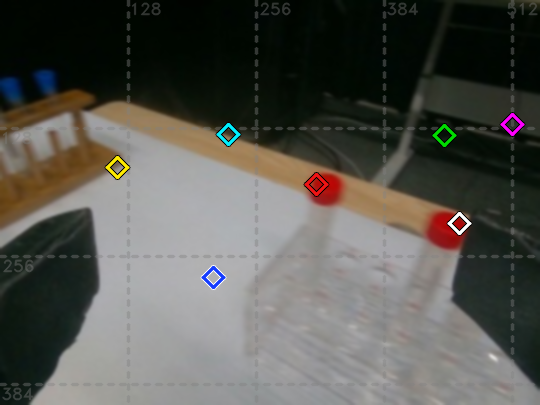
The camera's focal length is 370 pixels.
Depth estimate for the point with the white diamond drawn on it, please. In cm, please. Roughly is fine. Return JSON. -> {"value_cm": 20}
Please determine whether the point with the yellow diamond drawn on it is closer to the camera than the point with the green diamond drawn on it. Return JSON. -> {"value": true}
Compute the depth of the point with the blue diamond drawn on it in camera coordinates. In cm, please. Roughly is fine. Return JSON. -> {"value_cm": 32}
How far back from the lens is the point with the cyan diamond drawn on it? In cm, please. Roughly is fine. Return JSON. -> {"value_cm": 175}
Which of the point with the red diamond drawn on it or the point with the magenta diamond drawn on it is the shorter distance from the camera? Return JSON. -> {"value": "point with the red diamond drawn on it"}
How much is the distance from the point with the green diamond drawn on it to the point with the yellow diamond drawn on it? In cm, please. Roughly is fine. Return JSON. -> {"value_cm": 179}
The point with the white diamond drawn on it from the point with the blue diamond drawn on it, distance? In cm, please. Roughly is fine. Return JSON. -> {"value_cm": 20}
